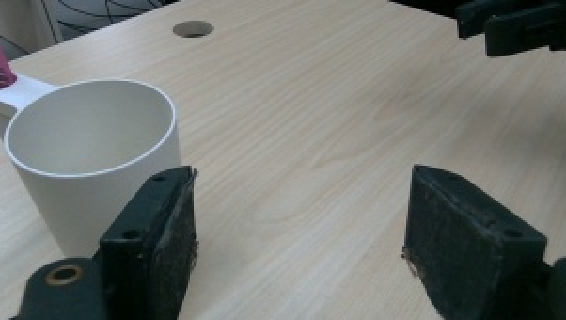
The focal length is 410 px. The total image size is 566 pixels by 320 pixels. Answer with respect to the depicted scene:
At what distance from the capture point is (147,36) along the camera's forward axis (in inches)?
18.56

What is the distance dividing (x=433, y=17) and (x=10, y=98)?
501 millimetres

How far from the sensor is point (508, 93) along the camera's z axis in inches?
16.02

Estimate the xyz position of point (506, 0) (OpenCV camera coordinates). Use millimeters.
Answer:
(161, -115, 301)

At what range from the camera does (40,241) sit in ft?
0.81

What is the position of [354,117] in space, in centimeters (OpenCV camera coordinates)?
(6.3, -3.7, 36.4)

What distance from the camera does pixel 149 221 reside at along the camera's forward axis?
2.87 inches

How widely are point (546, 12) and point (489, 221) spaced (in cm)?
23.3

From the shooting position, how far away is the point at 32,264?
0.24 meters

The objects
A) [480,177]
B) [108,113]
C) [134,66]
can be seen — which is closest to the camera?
[108,113]

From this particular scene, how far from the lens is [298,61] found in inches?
17.31

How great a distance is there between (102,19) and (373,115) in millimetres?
1912

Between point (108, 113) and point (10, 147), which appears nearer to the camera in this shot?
point (10, 147)

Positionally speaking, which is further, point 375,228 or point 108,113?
point 375,228

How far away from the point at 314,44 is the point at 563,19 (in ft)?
0.87

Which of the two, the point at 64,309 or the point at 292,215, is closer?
the point at 64,309

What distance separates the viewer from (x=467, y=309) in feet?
0.25

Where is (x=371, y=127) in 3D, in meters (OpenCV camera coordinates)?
(0.076, -0.028, 0.355)

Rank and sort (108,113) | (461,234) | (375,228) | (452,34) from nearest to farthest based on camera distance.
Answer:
(461,234), (108,113), (375,228), (452,34)

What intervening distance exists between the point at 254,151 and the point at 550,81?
32.2 cm

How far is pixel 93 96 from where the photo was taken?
0.688 ft

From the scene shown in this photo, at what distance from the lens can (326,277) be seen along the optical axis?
0.24 metres

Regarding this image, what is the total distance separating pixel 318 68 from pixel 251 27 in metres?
0.12
